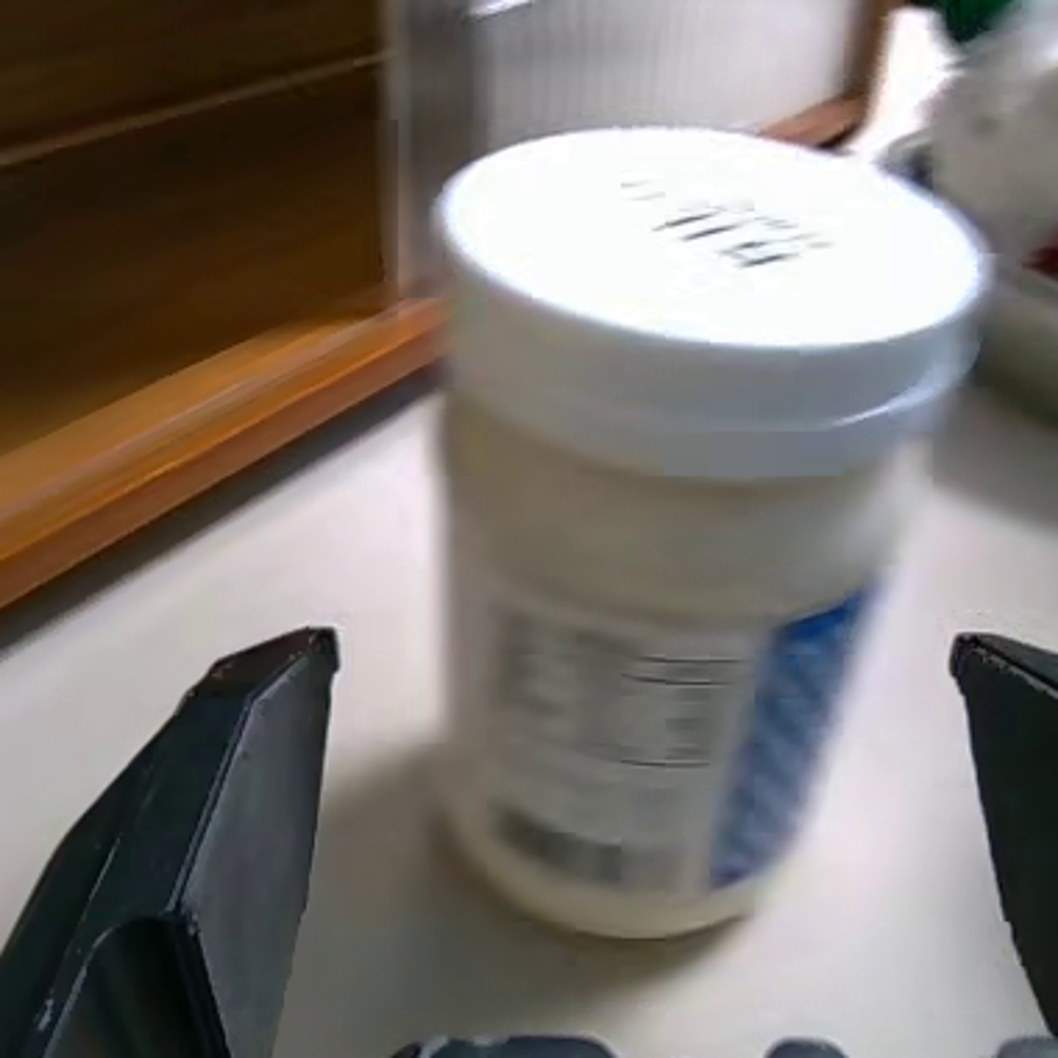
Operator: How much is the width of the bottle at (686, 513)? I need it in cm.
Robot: Approximately 5.2 centimeters.
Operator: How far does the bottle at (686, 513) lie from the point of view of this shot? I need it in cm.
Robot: Roughly 11.3 centimeters from the viewpoint.
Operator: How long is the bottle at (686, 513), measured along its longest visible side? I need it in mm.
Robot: close to 108 millimeters
